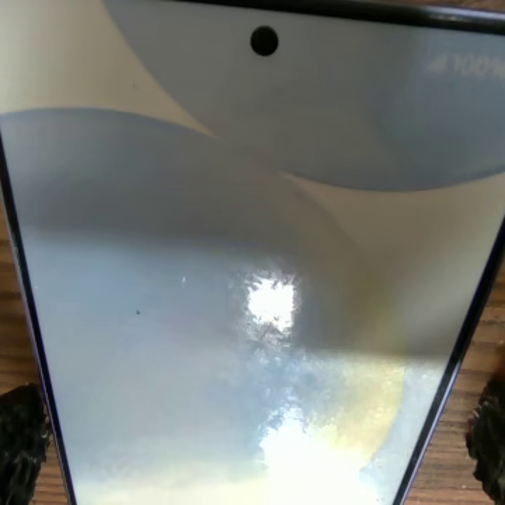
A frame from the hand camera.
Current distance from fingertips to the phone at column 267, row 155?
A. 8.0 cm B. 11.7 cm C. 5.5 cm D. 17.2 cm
C.

